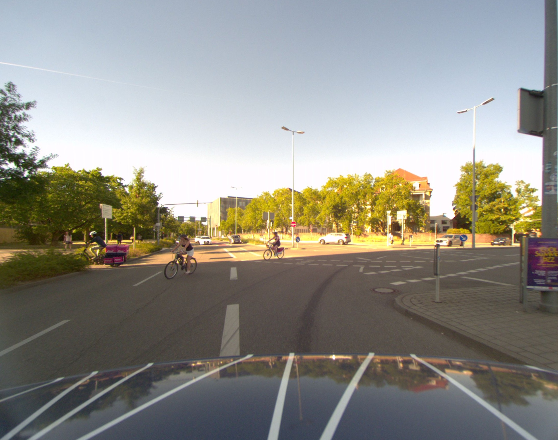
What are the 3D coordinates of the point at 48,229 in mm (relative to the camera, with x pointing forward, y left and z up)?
(21413, 19636, -854)

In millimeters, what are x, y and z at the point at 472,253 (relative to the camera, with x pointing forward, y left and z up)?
(15396, -13444, -2344)

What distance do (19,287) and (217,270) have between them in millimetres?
6262

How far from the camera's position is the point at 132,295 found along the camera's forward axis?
6.76m

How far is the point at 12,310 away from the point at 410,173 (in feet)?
281

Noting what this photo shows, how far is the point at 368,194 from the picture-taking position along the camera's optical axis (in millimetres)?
59865

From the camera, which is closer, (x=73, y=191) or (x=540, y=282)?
(x=540, y=282)

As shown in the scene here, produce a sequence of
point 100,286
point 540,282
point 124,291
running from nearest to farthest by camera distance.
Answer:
point 540,282 < point 124,291 < point 100,286

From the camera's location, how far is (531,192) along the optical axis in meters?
54.7

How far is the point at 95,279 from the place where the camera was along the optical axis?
9.58 m

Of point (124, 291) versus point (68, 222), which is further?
point (68, 222)

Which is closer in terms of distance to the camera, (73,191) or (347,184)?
(73,191)

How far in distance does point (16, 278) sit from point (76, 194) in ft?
69.0

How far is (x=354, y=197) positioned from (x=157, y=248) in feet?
167

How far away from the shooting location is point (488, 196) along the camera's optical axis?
6109 centimetres

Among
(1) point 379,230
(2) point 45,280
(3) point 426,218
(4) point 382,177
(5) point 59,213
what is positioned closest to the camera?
(2) point 45,280

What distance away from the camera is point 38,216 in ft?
68.6

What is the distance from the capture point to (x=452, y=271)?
29.8 ft

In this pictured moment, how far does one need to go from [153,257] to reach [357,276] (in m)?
16.5

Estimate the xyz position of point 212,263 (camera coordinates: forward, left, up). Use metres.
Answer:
(14.10, 3.84, -2.60)

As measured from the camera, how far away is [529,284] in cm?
357

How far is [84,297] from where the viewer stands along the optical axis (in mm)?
6796

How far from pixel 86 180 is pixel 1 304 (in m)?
23.8
